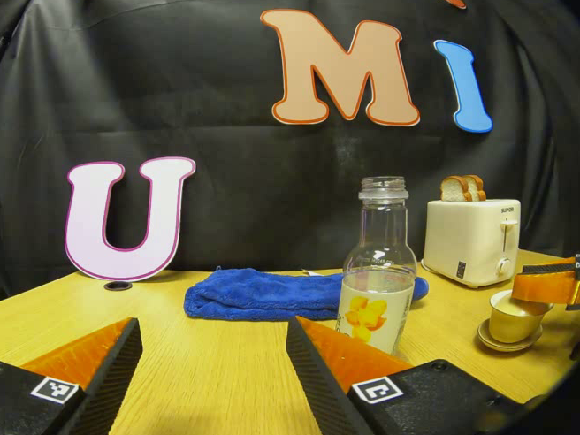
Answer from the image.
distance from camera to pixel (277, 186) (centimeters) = 63.3
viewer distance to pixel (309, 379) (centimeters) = 10.6
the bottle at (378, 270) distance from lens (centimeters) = 22.5
